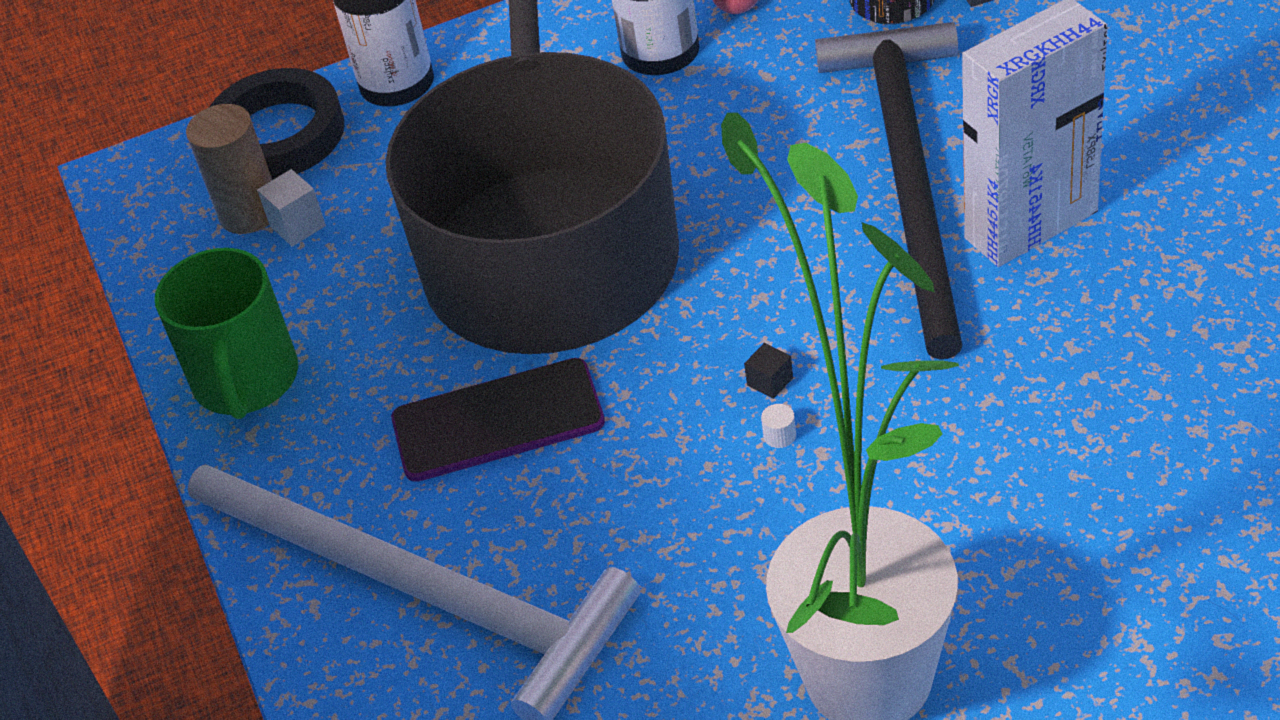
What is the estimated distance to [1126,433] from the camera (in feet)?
4.463

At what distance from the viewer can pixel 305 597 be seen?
1354mm

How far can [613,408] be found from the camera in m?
1.431

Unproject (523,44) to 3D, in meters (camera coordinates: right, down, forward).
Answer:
(-0.086, -0.234, 1.529)

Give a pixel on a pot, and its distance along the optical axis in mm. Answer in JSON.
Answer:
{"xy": [534, 179], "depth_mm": 1595}

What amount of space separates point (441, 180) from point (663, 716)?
48.9 cm

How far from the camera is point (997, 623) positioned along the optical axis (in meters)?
1.273

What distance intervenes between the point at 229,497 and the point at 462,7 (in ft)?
5.459

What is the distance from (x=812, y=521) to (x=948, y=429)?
0.199m

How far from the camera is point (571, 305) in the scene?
1.441 m

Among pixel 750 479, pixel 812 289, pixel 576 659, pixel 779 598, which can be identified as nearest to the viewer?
pixel 812 289

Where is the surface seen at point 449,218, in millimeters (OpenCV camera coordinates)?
(-146, -108, 1577)

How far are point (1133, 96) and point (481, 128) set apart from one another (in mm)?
499

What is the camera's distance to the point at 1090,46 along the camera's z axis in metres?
1.378

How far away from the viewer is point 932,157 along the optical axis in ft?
5.124

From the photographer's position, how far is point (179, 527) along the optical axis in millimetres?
2354

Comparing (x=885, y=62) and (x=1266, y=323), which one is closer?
(x=1266, y=323)

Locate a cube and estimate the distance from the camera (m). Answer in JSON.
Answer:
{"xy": [768, 370], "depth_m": 1.406}

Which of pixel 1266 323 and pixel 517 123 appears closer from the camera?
pixel 1266 323
